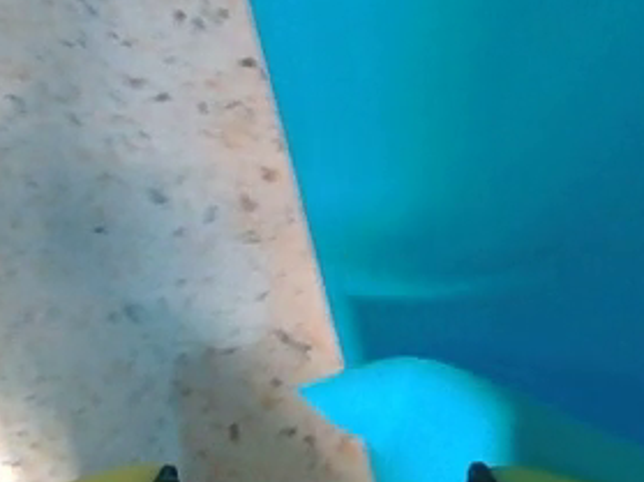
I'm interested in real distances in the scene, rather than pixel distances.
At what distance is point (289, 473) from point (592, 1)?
9.1 centimetres

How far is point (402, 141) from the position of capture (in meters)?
0.114

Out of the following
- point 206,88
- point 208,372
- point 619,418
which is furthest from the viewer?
point 208,372

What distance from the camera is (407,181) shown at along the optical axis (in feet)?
0.379

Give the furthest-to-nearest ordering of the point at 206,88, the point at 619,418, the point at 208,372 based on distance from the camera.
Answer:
the point at 208,372 → the point at 206,88 → the point at 619,418

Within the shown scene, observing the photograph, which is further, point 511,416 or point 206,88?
point 206,88

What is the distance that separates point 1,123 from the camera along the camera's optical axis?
17.6cm

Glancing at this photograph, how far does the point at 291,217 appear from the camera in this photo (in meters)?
0.131

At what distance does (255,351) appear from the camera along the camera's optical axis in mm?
146

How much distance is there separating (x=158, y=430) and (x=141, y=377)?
0.011 meters

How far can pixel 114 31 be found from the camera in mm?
145

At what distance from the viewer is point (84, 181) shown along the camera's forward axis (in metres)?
0.163

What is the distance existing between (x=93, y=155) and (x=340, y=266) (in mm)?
56

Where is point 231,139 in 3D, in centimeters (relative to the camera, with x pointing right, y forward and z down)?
(-1.4, 13.5, -1.5)

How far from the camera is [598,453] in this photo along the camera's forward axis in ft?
0.349

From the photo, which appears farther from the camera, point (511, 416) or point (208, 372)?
point (208, 372)

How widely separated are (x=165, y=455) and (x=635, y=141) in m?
0.112

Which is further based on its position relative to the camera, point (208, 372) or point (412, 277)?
point (208, 372)

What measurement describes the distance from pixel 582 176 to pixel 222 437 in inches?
3.35

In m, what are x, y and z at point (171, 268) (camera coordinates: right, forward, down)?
(-0.025, 0.154, 0.005)

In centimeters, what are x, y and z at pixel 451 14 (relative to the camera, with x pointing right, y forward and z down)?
(1.5, 10.4, -2.6)

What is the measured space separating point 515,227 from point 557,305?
1.0 centimetres

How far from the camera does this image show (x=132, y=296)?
164 millimetres
